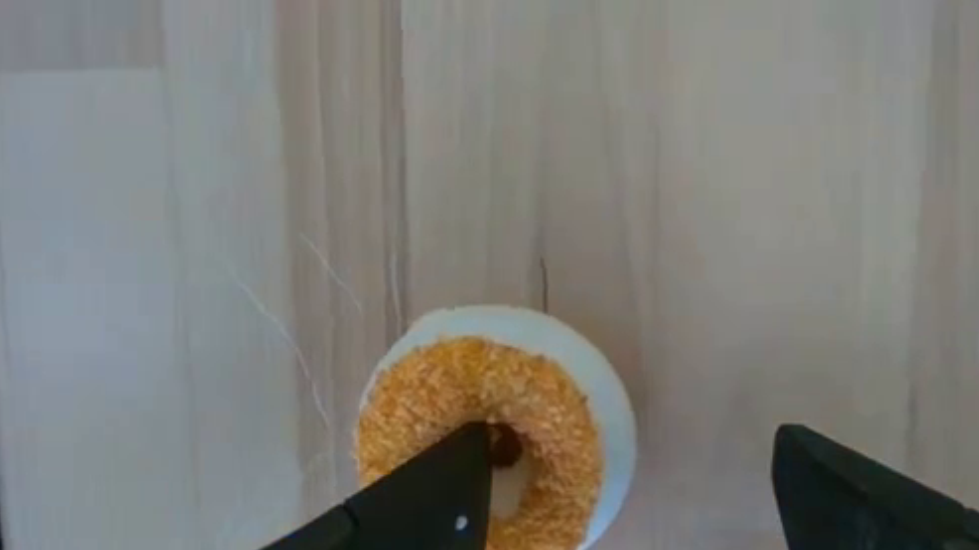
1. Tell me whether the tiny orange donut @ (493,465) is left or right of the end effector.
left
